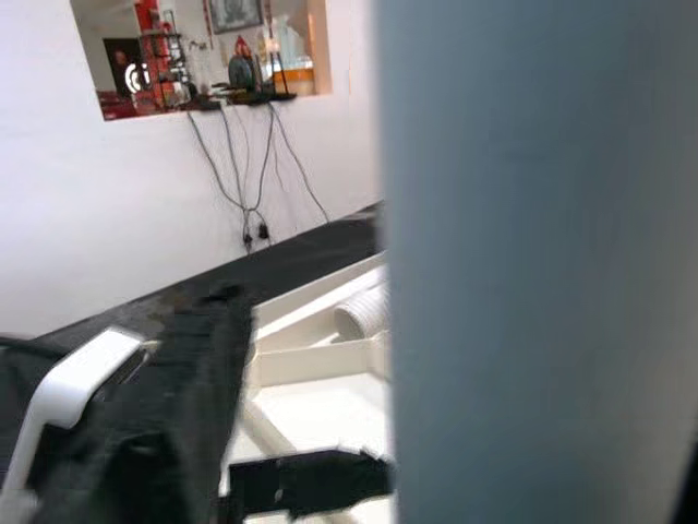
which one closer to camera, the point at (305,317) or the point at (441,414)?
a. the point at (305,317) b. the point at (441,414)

b.

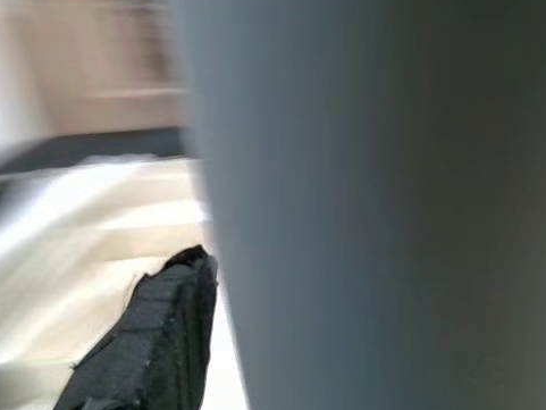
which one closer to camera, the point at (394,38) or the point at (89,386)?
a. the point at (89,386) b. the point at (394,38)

b.

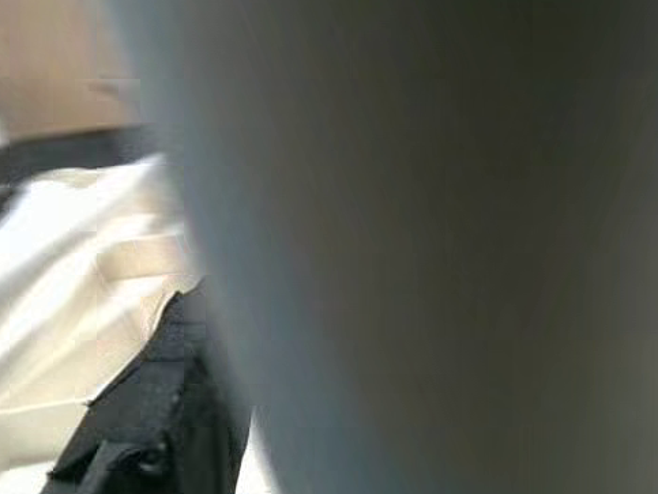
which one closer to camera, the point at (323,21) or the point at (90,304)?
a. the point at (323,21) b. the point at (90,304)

a.

